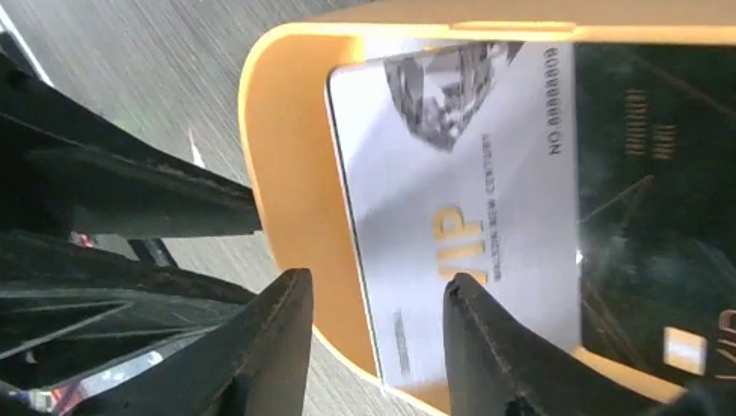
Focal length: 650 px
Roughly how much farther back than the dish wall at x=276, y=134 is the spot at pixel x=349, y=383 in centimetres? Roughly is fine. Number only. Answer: 11
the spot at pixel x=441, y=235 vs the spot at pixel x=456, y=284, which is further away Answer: spot at pixel x=441, y=235
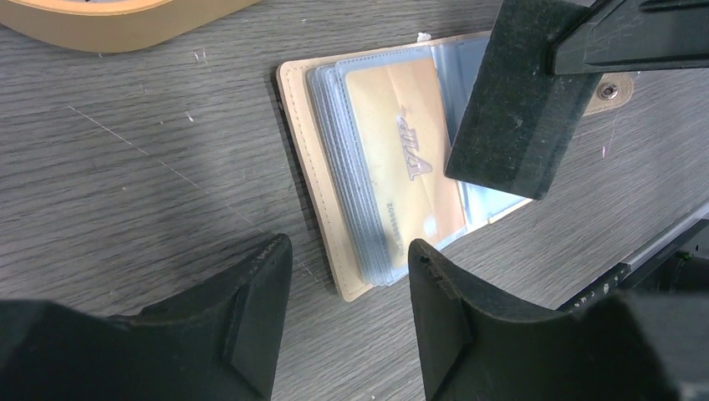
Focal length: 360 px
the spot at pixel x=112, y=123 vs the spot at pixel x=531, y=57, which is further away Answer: spot at pixel x=531, y=57
